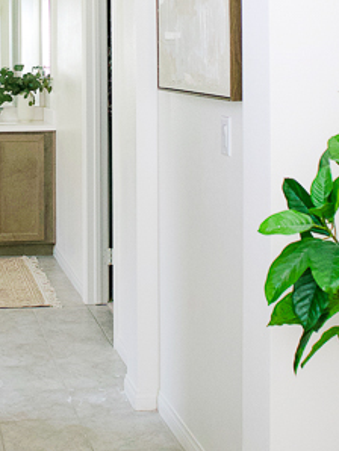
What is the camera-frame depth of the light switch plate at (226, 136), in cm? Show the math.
Edges: (226, 116), (226, 156)
True size across the line of sight ~ 10.9 cm
Apparent size = 156 - 116 = 40 px
Focal length ~ 880 px
Depth = focal length * true size / apparent size = 880 * 10.9 / 40 = 239.8 cm
